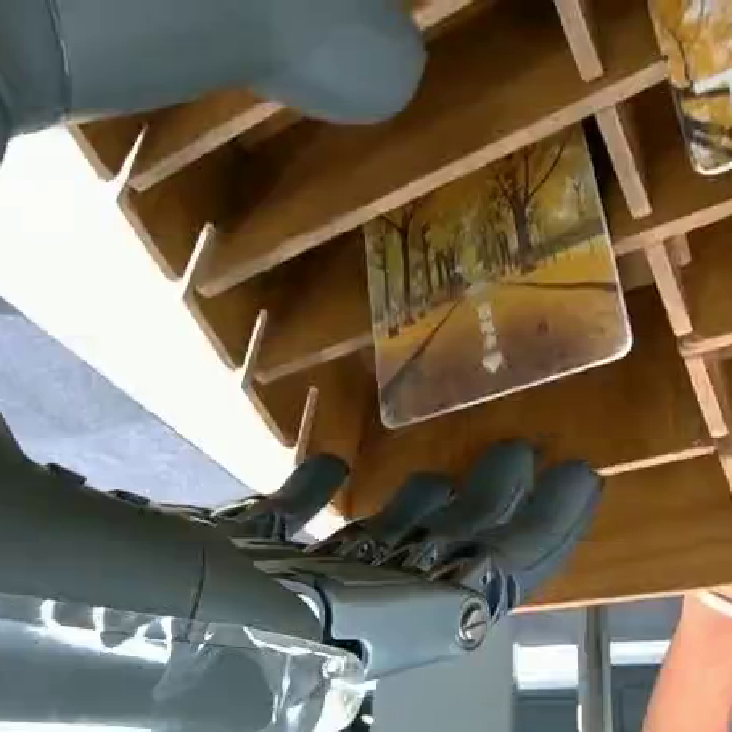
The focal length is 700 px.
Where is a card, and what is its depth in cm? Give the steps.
Location: (494, 280)
Endpoints: (372, 311), (608, 240)
Span in pixels = sqrt((608 - 372)^2 + (311 - 240)^2) = 246 px
Real span: about 5.2 cm
Depth = focal length * real span / span in pixels = 700 * 5.2 / 246 = 14.8 cm
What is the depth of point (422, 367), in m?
0.143
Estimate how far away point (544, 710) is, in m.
3.160
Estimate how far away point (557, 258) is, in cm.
13.3
